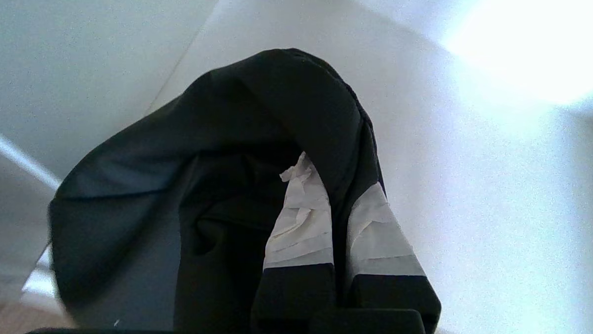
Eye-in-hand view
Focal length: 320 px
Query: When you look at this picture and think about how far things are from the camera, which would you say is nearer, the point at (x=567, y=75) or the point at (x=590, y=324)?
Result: point at (x=590, y=324)
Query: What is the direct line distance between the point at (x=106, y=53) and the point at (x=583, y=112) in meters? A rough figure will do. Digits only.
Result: 0.78
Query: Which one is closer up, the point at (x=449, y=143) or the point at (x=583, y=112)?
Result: point at (x=449, y=143)
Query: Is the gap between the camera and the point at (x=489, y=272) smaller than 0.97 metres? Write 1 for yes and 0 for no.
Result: 1
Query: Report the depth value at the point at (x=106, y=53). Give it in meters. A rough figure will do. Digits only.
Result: 0.23
